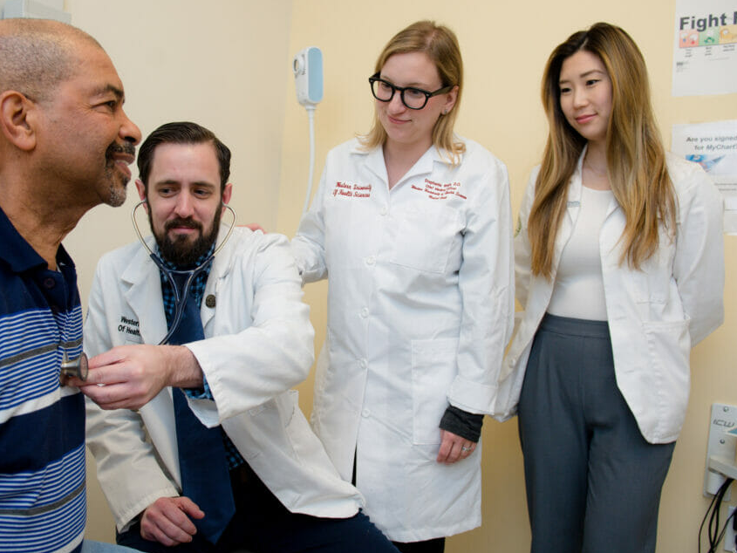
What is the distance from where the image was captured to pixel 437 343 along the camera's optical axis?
4.65ft

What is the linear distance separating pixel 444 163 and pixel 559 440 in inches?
29.7

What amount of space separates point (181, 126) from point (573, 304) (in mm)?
1047

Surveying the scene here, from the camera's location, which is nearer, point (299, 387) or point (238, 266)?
point (238, 266)

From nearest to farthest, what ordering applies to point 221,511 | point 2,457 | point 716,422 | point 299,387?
point 2,457 < point 221,511 < point 716,422 < point 299,387

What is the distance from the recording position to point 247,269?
1254 mm

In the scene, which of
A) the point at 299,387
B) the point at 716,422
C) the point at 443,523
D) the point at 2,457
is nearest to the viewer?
the point at 2,457

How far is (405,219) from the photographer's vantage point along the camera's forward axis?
1.45 meters

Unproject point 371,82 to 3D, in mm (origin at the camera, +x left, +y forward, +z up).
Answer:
(-6, 1479, 472)

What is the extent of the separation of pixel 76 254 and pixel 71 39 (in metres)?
0.88

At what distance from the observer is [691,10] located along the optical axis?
1.82m

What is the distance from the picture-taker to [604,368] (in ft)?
5.03

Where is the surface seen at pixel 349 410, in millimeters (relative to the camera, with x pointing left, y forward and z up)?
(48, 1437, -316)

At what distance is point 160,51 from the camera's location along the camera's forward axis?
1.79 meters

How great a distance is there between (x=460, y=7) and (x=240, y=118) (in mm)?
856

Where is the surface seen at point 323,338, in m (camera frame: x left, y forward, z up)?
(0.18, 2.35, -0.24)

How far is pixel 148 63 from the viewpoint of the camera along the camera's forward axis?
5.72ft

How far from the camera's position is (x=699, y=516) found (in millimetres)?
1822

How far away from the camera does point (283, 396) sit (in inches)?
50.1

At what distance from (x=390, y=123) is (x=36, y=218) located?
0.88 m

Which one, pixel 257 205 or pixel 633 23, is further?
pixel 257 205

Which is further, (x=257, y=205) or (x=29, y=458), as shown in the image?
(x=257, y=205)

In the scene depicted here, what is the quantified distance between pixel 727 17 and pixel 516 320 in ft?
3.38
